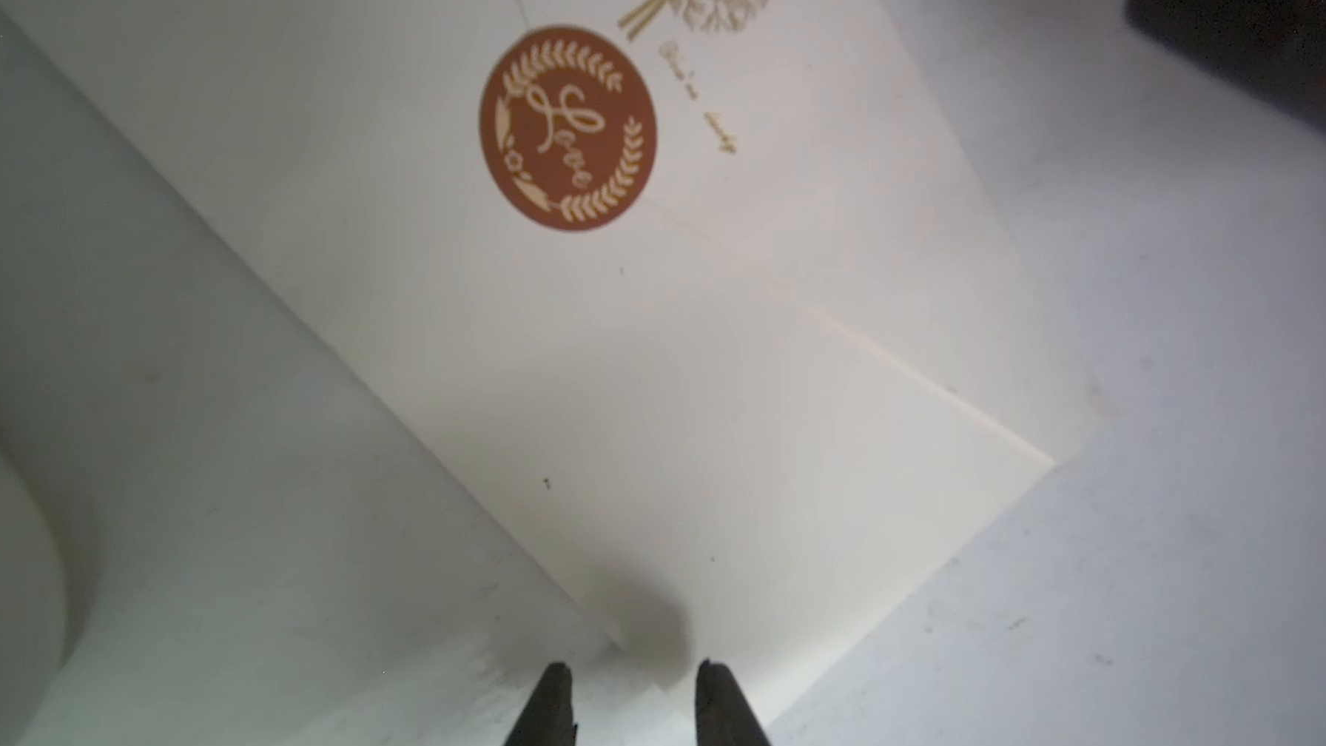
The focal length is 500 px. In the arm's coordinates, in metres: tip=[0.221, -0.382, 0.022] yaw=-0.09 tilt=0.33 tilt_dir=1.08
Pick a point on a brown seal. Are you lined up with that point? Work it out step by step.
Brown seal: at (567, 106)
Where the gripper would land: (640, 652)
Offset right in the picture ~ -0.012 m
Offset up in the picture ~ 0.098 m
Picture right, in the arm's axes = (cos(yaw), sin(yaw)) = (cos(-0.09), sin(-0.09)) = (0.996, -0.090)
Picture up, in the arm's axes = (-sin(yaw), cos(yaw)) = (0.090, 0.996)
Move = offset right * picture right + offset up * picture up = -0.012 * (0.996, -0.090) + 0.098 * (0.090, 0.996) = (-0.003, 0.099) m
New position = tip + move = (0.221, -0.382) + (-0.003, 0.099) = (0.218, -0.283) m
Length of the move = sqrt((-0.003)**2 + 0.099**2) = 0.099 m
Lined up (within 0.02 m)? 0.099 >= 0.02, so no
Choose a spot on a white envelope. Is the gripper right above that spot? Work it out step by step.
White envelope: at (745, 393)
Where the gripper would land: (640, 652)
Offset right in the picture ~ 0.021 m
Offset up in the picture ~ 0.051 m
Picture right, in the arm's axes = (cos(yaw), sin(yaw)) = (cos(-0.09), sin(-0.09)) = (0.996, -0.090)
Picture up, in the arm's axes = (-sin(yaw), cos(yaw)) = (0.090, 0.996)
Move = offset right * picture right + offset up * picture up = 0.021 * (0.996, -0.090) + 0.051 * (0.090, 0.996) = (0.026, 0.049) m
New position = tip + move = (0.221, -0.382) + (0.026, 0.049) = (0.247, -0.333) m
Length of the move = sqrt(0.026**2 + 0.049**2) = 0.055 m
Lined up (within 0.02 m)? 0.055 >= 0.02, so no
